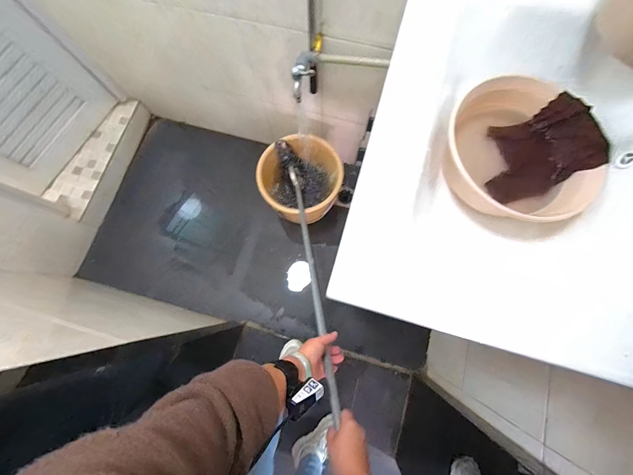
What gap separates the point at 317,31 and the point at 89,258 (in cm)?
137.9

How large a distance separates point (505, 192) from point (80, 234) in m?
1.660

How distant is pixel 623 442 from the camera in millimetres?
393

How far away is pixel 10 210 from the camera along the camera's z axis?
1.073m

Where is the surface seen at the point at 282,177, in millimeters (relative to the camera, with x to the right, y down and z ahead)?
(-150, -266, 1211)

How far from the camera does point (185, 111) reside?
1.750 metres

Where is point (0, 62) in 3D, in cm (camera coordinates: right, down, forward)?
(-116.2, -64.4, 101.0)

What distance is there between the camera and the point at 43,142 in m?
1.248

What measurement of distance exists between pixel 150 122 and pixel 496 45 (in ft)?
5.254

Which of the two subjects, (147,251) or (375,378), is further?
(147,251)

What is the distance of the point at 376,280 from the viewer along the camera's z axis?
35.4cm

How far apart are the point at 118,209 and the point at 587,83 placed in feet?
5.737

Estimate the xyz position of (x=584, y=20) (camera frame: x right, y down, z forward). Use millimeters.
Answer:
(399, -324, 409)

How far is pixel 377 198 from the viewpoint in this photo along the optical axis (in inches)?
14.08

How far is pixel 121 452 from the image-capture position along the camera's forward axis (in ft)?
0.691

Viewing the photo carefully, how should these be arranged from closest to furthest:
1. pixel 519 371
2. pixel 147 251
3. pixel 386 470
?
pixel 519 371 → pixel 386 470 → pixel 147 251

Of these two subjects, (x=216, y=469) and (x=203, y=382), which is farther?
(x=203, y=382)

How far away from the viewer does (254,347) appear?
118.8 cm

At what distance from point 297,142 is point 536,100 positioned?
2.577 feet

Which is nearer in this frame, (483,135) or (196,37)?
(483,135)

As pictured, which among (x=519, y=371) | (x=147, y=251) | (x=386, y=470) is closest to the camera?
(x=519, y=371)

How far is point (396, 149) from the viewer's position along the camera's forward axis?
1.226 feet

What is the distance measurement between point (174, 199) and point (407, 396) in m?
1.451
